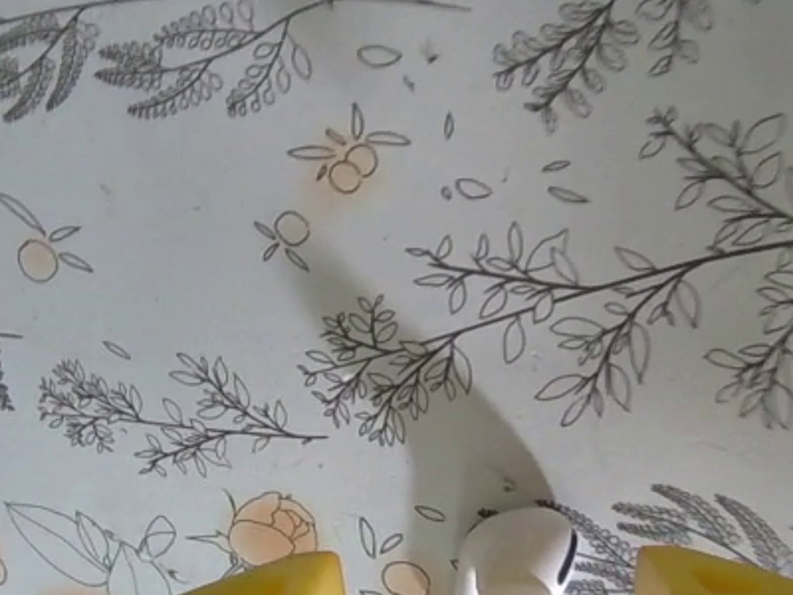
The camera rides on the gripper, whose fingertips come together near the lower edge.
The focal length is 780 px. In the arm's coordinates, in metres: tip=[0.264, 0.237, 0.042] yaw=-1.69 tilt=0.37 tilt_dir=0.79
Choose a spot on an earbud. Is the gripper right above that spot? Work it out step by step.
Earbud: at (506, 582)
Where the gripper would land: (547, 474)
Error right in the image ≈ 0.000 m
Error up in the image ≈ -0.005 m
Image right, in the arm's axes = (cos(yaw), sin(yaw)) = (cos(-1.69), sin(-1.69)) = (-0.119, -0.993)
Image up, in the arm's axes = (-sin(yaw), cos(yaw)) = (0.993, -0.119)
Move = error right · image right + error up · image up = 0.000 · (-0.119, -0.993) + (-0.005) · (0.993, -0.119) = (-0.005, 0.001) m
Goal = tip + move = (0.264, 0.237) + (-0.005, 0.001) = (0.259, 0.238) m
Distance to move = √((-0.005)² + 0.001²) = 0.005 m
Lined up (within 0.02 m)? 0.005 < 0.02, so yes
